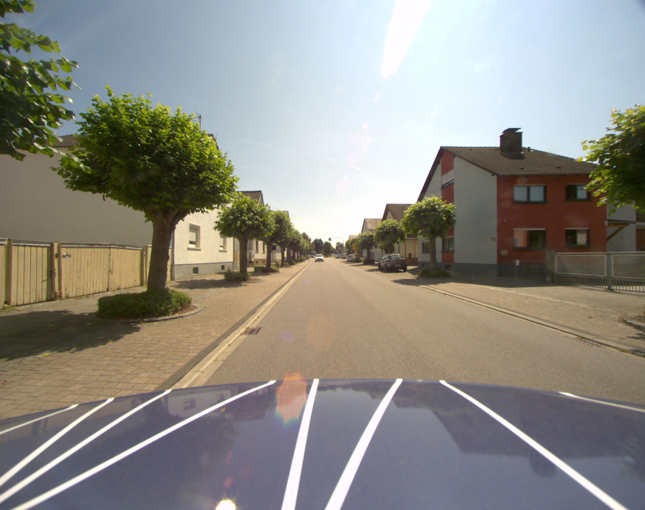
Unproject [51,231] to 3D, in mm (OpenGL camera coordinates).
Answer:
(-13691, 1197, -12070)

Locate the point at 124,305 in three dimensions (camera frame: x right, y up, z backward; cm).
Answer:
(-444, -113, -537)

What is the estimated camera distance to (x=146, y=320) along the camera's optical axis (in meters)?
5.46

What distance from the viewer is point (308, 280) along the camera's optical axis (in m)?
15.8

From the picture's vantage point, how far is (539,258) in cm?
1501

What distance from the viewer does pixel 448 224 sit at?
15.4 metres

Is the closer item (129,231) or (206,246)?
(129,231)

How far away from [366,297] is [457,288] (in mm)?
5304

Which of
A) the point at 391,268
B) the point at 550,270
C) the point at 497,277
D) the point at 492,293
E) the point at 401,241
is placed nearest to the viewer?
the point at 492,293

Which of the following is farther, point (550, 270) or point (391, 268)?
point (391, 268)

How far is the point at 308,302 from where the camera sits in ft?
27.9

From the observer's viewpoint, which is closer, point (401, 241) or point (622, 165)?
point (622, 165)

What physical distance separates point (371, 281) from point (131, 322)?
453 inches

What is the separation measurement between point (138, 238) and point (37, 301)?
6236mm

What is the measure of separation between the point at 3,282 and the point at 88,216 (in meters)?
8.02

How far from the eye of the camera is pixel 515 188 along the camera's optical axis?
49.7ft

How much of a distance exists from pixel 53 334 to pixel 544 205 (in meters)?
21.6

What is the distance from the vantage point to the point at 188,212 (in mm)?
5532

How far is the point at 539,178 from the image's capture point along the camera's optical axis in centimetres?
1494

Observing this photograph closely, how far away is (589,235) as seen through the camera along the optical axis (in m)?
15.0

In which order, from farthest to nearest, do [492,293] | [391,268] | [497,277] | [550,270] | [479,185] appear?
[391,268]
[479,185]
[497,277]
[550,270]
[492,293]

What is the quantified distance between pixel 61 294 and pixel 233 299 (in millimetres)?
4859

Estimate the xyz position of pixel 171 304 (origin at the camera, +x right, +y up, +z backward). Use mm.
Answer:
(-3716, -1206, -5936)
